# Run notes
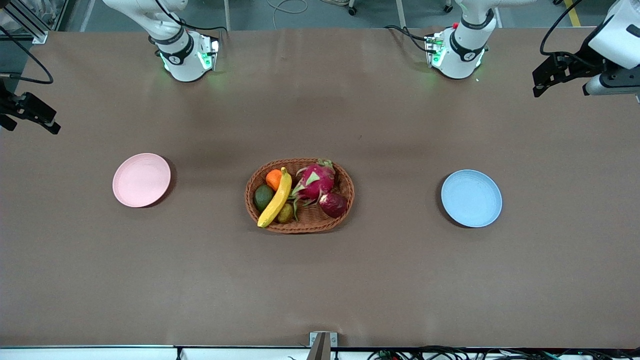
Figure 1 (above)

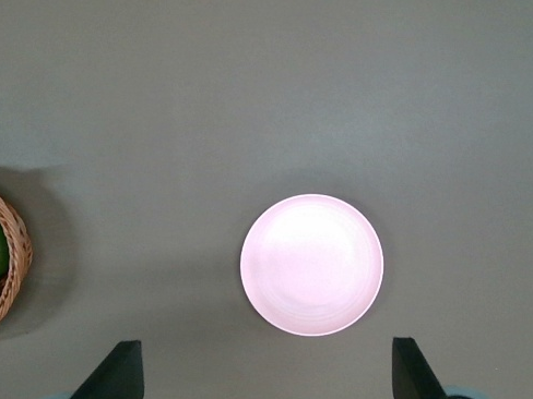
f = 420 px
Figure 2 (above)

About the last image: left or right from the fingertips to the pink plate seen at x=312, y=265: right
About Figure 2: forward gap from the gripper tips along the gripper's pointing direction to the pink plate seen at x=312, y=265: 16.7 in
